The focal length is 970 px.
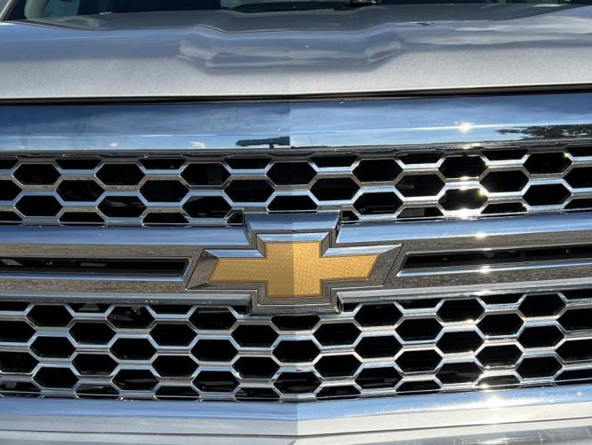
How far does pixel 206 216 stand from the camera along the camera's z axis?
1596 mm

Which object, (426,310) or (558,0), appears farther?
(558,0)

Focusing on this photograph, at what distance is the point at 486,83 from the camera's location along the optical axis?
5.24 ft

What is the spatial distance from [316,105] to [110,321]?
0.51 meters

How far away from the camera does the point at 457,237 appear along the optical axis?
1.58m

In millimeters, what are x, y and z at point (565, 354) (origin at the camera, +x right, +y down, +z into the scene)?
(475, 232, 1694)

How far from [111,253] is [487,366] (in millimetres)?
672

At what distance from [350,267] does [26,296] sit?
56 cm

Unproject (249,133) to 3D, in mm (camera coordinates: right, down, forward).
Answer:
(-74, -142, 1556)

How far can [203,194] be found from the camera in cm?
158

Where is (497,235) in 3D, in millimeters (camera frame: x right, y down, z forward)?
(333, 21, 1590)

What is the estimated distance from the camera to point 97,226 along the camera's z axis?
161 cm

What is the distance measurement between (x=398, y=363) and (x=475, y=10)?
1081 millimetres

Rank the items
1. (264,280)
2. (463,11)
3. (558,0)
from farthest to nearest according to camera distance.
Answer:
1. (558,0)
2. (463,11)
3. (264,280)

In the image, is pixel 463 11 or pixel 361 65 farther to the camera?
pixel 463 11

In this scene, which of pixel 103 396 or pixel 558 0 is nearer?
pixel 103 396

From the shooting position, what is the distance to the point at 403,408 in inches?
63.9

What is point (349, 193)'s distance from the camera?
5.21ft

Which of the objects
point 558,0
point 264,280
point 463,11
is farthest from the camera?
point 558,0

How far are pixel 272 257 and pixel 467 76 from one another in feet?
1.44

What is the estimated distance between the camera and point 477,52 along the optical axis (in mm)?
1649

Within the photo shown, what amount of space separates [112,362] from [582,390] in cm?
82

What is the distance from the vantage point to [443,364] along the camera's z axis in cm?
165
